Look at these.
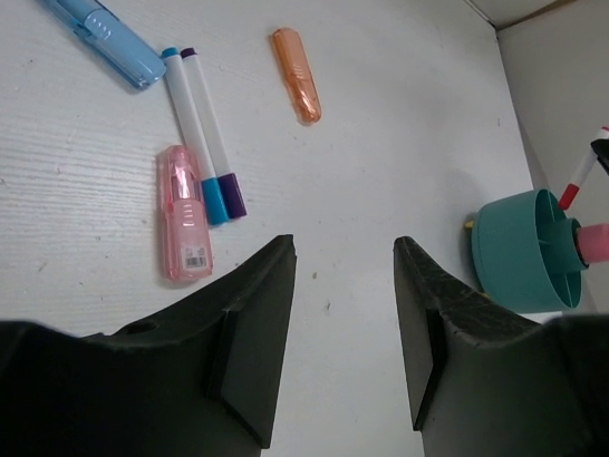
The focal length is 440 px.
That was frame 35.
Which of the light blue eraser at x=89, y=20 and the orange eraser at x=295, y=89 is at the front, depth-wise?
the light blue eraser

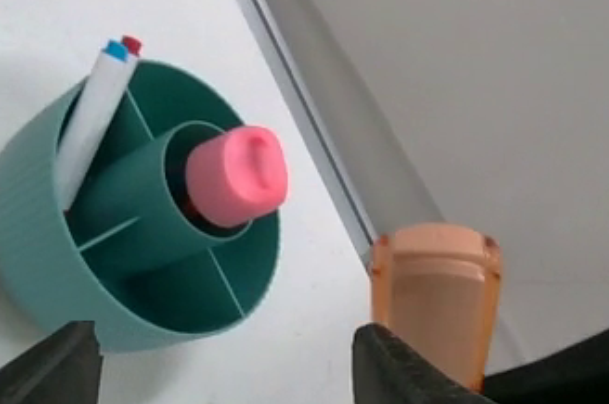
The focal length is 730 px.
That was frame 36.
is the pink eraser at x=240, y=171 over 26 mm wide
yes

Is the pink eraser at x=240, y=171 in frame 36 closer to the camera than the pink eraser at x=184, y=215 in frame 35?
no

